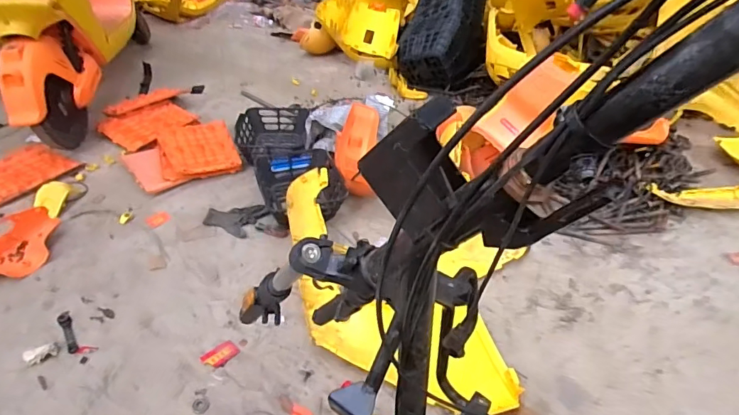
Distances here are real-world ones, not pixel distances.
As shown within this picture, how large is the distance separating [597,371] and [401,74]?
1615mm

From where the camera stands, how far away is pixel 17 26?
1668 mm

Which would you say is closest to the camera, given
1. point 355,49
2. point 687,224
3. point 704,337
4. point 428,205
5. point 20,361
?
point 428,205

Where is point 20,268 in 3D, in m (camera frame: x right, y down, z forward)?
(-0.970, 0.171, 1.254)

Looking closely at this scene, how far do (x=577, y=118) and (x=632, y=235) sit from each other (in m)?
1.443

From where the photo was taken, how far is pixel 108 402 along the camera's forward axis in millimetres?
990

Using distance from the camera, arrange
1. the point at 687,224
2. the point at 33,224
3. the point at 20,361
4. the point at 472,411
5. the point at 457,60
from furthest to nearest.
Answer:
the point at 457,60
the point at 687,224
the point at 33,224
the point at 20,361
the point at 472,411

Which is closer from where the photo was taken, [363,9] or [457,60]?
[457,60]

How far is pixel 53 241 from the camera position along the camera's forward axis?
1.344 m

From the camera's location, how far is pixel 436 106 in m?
0.357

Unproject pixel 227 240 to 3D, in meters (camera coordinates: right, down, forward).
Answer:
(-0.446, 0.104, 1.417)

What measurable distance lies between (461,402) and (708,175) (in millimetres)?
1625

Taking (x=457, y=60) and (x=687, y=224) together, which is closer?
(x=687, y=224)

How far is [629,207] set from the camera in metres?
1.543

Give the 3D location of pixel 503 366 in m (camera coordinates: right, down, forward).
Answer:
(0.308, 0.365, 1.035)

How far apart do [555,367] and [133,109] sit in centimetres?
198.8

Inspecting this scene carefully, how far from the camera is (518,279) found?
4.327 feet

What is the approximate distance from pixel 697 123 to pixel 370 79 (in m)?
1.619

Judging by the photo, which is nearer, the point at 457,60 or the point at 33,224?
the point at 33,224

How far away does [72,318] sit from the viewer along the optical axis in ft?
3.749

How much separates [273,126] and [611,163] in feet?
4.438

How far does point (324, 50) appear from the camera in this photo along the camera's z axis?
2586 mm

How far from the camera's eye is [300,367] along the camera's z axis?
107.5 cm
